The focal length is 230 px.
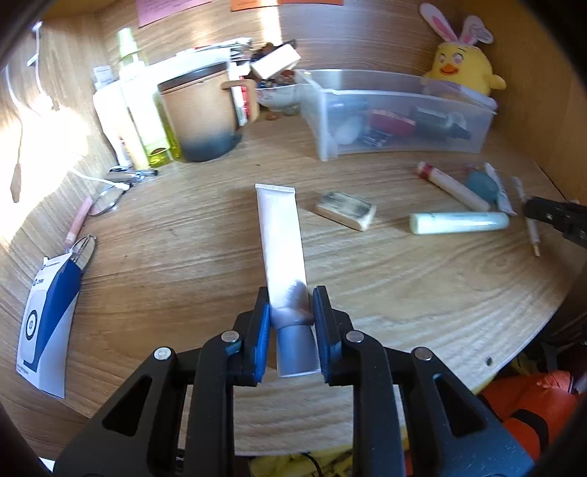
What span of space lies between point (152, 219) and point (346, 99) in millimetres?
223

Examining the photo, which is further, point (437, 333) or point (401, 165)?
point (401, 165)

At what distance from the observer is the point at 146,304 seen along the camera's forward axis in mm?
137

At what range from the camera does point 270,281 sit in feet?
0.375

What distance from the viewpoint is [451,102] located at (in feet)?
0.571

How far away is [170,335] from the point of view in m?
0.122

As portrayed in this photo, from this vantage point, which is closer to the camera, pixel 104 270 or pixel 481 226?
pixel 481 226

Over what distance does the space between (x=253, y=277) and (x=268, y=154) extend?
0.532ft

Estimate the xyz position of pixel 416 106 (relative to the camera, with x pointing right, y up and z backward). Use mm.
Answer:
(132, 140, -183)

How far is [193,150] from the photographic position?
241 mm

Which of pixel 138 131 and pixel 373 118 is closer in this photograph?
pixel 373 118

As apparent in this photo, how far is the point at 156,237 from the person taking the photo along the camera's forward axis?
0.182 metres

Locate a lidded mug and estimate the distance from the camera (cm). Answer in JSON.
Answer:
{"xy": [204, 113], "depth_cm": 20.9}

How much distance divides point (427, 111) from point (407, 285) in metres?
0.194

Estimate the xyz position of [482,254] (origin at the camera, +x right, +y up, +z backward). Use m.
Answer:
(0.153, -0.013, -0.134)

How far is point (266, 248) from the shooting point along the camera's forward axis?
12.3cm

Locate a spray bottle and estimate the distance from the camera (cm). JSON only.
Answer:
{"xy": [134, 98], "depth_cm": 18.9}

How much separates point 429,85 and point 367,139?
0.247 meters

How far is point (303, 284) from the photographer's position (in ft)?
0.379
